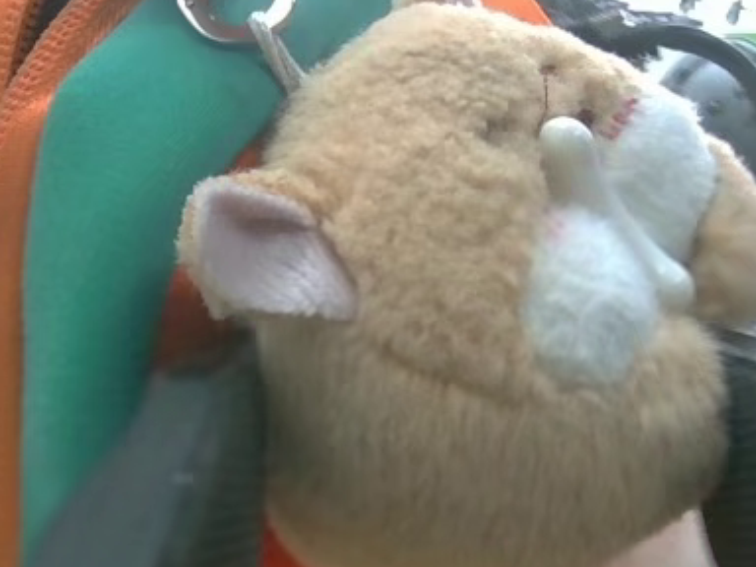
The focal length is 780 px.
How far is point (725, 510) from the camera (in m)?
0.081
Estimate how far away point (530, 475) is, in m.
0.079
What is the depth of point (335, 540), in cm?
8.5
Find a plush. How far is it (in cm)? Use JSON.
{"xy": [481, 347], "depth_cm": 7.9}
